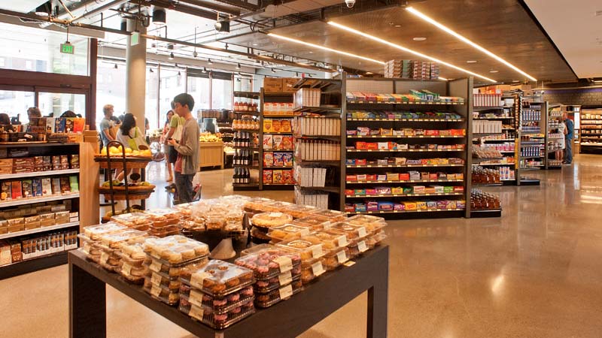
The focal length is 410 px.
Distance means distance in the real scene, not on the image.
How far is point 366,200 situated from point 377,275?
15.2 feet

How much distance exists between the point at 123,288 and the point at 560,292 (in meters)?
3.74

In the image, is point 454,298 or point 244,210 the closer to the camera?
point 244,210

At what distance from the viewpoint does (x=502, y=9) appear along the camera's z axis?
8570mm

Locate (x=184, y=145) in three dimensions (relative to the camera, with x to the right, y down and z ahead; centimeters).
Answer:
(-145, -30, 507)

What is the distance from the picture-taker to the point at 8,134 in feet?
13.0

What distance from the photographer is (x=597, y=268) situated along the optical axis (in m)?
4.38

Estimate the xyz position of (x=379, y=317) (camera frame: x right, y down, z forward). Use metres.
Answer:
(0.44, 0.82, 2.26)

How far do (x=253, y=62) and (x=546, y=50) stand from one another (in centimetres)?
1177

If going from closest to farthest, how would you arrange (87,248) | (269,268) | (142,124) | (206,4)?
1. (269,268)
2. (87,248)
3. (206,4)
4. (142,124)

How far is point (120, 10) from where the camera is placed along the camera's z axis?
10094mm

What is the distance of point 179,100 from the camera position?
16.7 ft

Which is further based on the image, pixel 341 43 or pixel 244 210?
pixel 341 43

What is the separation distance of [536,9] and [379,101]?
189 inches

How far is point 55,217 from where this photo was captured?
13.9ft

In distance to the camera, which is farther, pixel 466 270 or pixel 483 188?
pixel 483 188

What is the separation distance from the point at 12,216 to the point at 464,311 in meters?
4.26

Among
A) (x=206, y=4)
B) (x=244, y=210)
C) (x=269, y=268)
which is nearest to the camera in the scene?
(x=269, y=268)

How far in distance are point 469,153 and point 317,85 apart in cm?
277

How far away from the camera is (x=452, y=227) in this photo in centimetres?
620

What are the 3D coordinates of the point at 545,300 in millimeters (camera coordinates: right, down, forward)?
(2122, 1137, 3527)

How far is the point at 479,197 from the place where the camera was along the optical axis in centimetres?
711

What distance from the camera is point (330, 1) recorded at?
30.5ft
